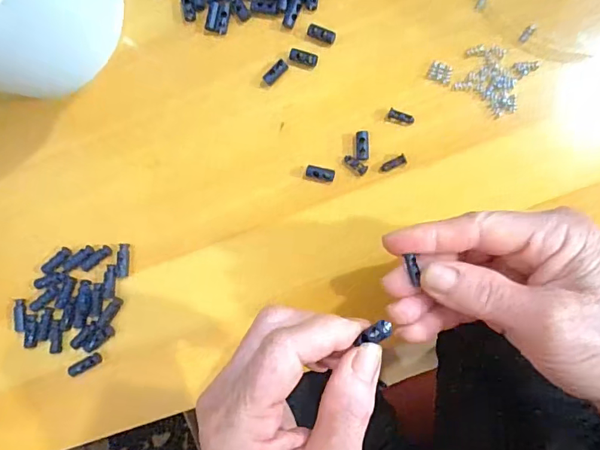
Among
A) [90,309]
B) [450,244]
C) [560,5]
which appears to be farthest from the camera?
[90,309]

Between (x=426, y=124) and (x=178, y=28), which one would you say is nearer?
(x=426, y=124)

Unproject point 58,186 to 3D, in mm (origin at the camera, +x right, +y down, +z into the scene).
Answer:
(-178, -28, 348)

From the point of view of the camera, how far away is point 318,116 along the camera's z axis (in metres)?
0.307

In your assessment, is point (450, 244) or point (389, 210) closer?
point (450, 244)

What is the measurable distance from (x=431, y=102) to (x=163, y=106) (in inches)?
7.30

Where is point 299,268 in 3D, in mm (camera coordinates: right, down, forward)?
(0, 29, 306)

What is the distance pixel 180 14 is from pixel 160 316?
0.699 ft

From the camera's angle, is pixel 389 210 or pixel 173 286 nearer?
pixel 389 210

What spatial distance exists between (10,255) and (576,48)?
416 millimetres

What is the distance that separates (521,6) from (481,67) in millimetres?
45

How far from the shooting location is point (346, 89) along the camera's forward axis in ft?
1.001

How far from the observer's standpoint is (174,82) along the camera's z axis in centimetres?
33.0

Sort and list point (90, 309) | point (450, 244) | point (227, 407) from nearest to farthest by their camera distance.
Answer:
1. point (227, 407)
2. point (450, 244)
3. point (90, 309)

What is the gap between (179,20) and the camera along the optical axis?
33.2 centimetres

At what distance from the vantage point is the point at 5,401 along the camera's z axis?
1.131 feet

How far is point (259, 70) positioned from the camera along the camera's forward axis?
0.316 m

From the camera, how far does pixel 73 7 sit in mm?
324

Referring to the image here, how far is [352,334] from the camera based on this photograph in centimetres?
20.2

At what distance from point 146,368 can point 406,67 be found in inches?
10.57

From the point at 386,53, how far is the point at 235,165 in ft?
0.412

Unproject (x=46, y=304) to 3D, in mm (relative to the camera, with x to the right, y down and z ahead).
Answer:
(-180, 57, 338)

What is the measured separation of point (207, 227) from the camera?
325mm
